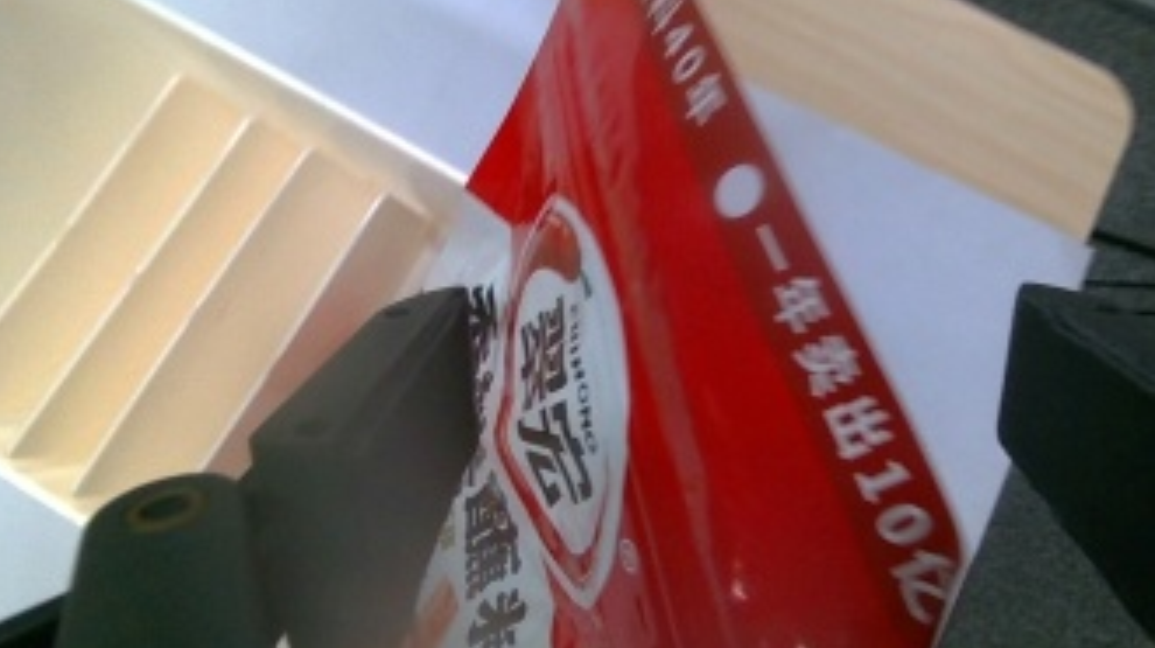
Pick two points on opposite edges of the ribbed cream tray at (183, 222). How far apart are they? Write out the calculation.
Real size ≈ 14.5 cm
Edge pixels: (5, 475), (239, 53)
Apparent size = sqrt((239 - 5)^2 + (475 - 53)^2) = 483 px
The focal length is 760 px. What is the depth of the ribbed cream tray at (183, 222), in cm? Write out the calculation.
Depth = focal length * real size / apparent size = 760 * 14.5 / 483 = 22.8 cm
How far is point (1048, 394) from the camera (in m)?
0.086
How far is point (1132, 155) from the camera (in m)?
1.152
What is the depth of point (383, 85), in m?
0.315
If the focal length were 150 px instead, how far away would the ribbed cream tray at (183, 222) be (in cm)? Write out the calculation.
Depth = focal length * real size / apparent size = 150 * 14.5 / 483 = 4.5 cm
